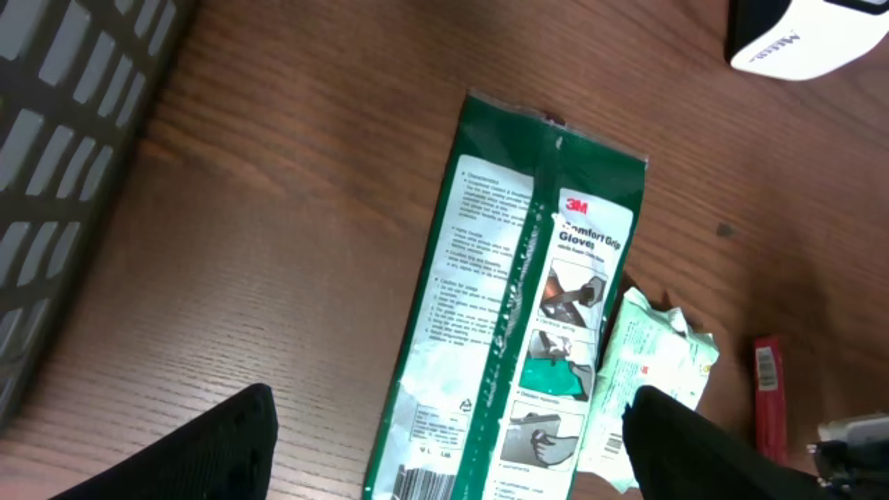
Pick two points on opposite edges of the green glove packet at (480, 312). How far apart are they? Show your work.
Real size ≈ 12.7 cm
Edge pixels: (415, 295), (602, 345)
Size in the image = sqrt((602 - 415)^2 + (345 - 295)^2) = 194 px
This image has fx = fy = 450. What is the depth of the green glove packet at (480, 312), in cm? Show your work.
Distance from the camera = focal length * real size / size in the image = 450 * 12.7 / 194 = 29.5 cm
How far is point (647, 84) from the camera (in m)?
0.33
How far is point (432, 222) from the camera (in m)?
0.29
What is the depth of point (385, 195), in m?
0.28
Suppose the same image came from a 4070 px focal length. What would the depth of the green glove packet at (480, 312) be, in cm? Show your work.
Distance from the camera = focal length * real size / size in the image = 4070 * 12.7 / 194 = 266.4 cm
